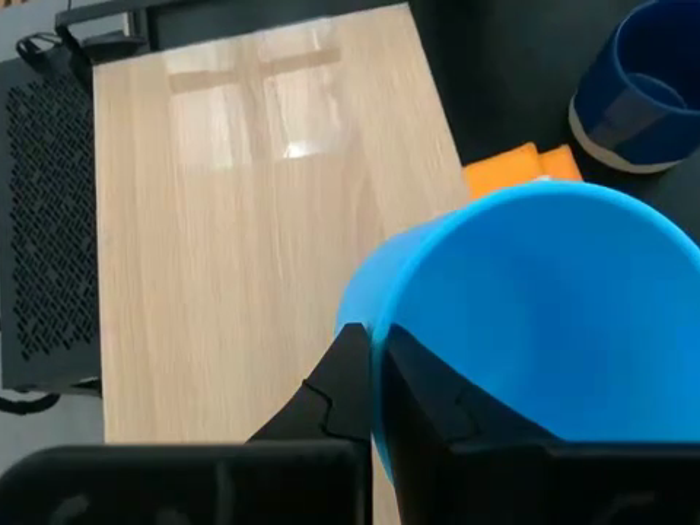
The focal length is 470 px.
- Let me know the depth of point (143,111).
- around 27.5 cm
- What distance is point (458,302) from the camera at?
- around 15.2 cm
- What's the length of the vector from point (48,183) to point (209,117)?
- around 60.7 cm
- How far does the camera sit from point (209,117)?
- around 27.3 cm
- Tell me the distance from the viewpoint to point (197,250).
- around 24.6 cm
